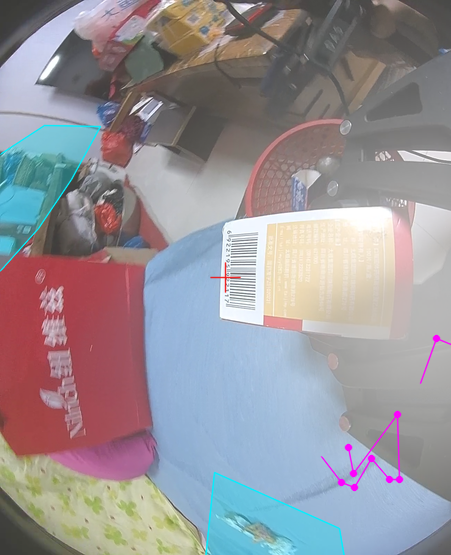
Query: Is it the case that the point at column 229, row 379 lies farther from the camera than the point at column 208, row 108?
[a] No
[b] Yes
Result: a
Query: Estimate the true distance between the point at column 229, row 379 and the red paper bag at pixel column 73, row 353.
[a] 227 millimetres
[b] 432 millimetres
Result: a
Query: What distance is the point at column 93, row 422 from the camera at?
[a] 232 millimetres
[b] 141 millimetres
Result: a
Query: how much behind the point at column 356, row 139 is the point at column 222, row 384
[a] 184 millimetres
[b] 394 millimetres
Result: a
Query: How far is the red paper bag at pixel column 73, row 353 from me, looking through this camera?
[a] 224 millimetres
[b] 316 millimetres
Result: a
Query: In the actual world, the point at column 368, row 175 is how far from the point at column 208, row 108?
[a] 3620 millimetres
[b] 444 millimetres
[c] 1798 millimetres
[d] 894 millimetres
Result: d
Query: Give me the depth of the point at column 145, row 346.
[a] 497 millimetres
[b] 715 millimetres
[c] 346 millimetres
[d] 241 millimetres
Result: c
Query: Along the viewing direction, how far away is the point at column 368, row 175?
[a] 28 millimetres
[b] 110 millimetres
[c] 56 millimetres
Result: c
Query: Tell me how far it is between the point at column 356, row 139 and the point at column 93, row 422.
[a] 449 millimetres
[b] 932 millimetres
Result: a
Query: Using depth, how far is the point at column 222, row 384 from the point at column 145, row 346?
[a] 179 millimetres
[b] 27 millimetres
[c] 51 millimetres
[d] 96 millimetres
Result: a
